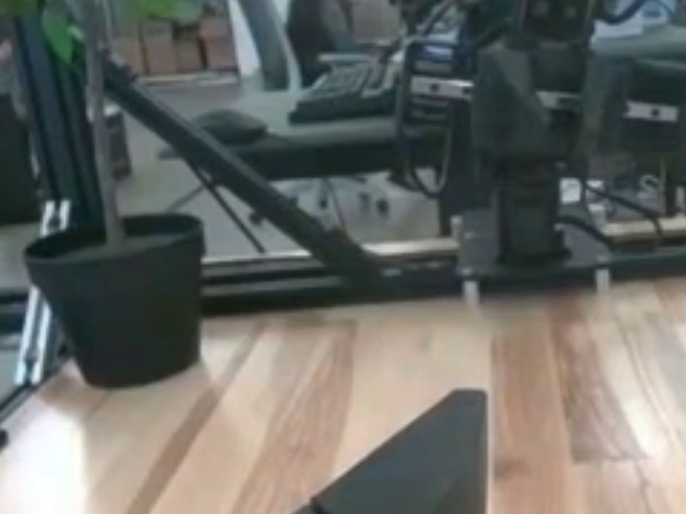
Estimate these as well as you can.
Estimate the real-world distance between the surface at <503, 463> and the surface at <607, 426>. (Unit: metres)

approximately 0.067 metres

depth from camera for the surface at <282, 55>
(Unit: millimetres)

approximately 3405 millimetres

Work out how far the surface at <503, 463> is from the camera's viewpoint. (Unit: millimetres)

approximately 495 millimetres

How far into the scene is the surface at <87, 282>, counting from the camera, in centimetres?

approximately 64.5 centimetres

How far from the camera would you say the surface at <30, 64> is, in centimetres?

approximately 73.2 centimetres

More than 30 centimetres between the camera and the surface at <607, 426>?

yes

